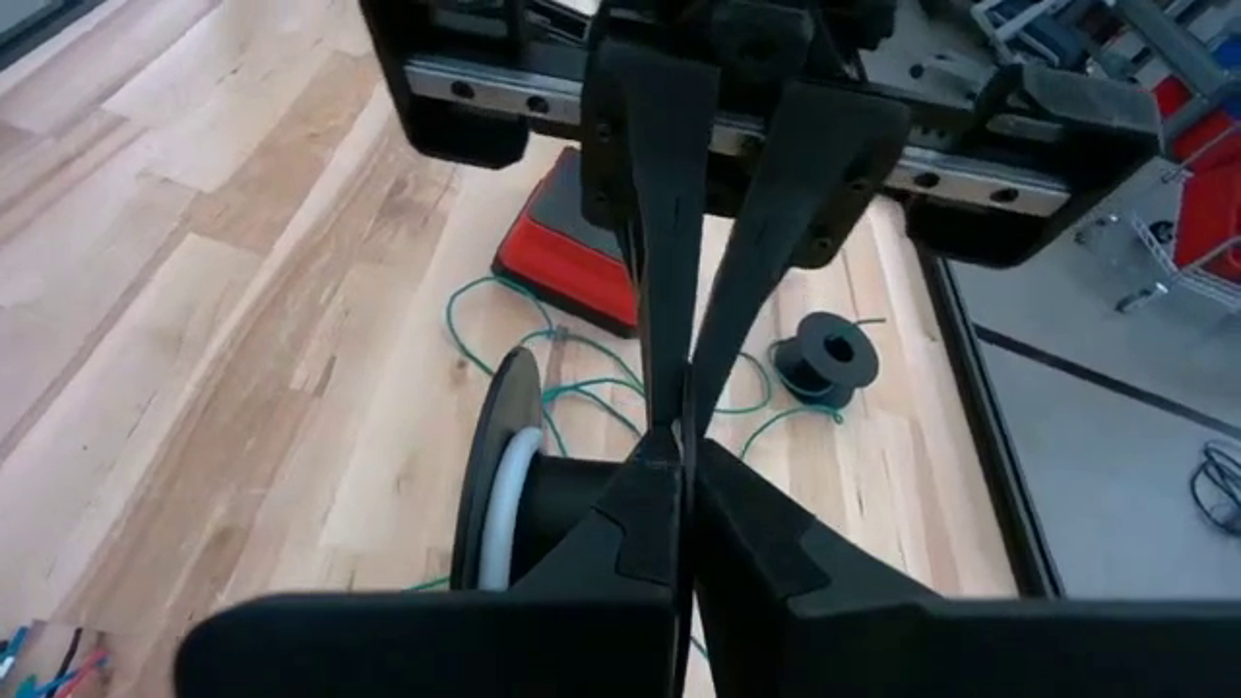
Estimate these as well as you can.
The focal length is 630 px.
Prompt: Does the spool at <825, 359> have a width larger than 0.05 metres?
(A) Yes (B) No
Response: A

